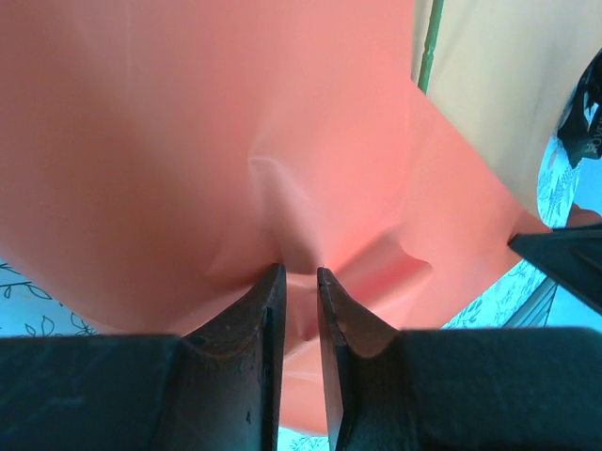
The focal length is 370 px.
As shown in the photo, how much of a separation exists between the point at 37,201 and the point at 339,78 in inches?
4.43

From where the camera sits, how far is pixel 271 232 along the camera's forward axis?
0.144m

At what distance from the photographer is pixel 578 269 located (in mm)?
243

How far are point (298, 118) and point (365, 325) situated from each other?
0.281 feet

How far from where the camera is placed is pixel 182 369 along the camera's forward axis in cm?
3.4

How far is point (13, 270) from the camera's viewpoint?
0.095 meters

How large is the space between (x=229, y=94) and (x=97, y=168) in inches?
1.82

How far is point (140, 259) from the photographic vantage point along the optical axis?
0.377 ft

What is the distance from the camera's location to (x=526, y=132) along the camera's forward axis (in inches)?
12.33

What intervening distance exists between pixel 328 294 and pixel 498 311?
39.6 centimetres

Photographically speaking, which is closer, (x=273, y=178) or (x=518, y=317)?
(x=273, y=178)

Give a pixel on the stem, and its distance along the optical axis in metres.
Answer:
(431, 42), 0.181 metres

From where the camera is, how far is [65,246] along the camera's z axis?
10.0 centimetres

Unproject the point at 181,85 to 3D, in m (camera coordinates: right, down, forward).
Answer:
(-0.034, -0.041, 0.107)

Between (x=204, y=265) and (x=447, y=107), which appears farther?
(x=447, y=107)

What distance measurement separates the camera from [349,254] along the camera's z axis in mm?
183

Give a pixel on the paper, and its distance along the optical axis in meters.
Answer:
[188, 141], 0.114 meters

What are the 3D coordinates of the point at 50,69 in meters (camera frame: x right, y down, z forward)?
(-0.058, -0.037, 0.086)

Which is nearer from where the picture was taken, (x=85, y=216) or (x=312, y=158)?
(x=85, y=216)
